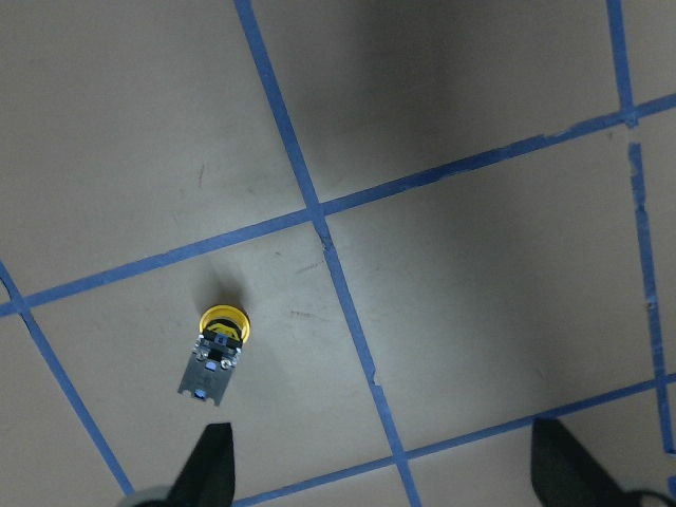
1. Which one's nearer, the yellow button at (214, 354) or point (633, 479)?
the yellow button at (214, 354)
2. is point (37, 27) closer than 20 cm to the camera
no
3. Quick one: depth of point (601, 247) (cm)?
approximately 37.0 cm
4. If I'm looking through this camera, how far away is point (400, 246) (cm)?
approximately 36.0 cm
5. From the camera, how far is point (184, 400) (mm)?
approximately 391 mm
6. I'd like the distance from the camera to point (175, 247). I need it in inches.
approximately 13.8 in
